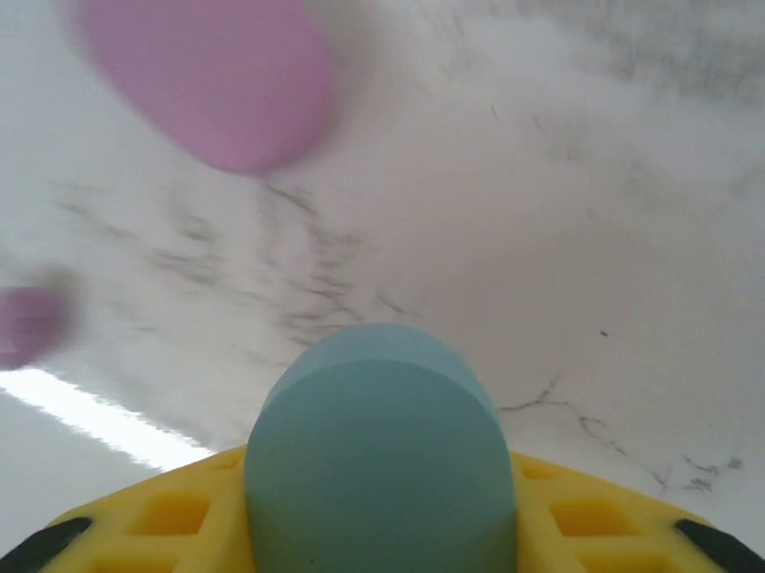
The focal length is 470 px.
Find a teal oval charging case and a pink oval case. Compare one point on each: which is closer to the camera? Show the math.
Teal oval charging case: at (378, 472), depth ≈ 6.5 cm
Pink oval case: at (230, 76), depth ≈ 9.7 cm
Comparison: 6.5 < 9.7
Closer to the camera: teal oval charging case
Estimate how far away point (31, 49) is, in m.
0.121
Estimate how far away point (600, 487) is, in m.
0.072
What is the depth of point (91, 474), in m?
0.129
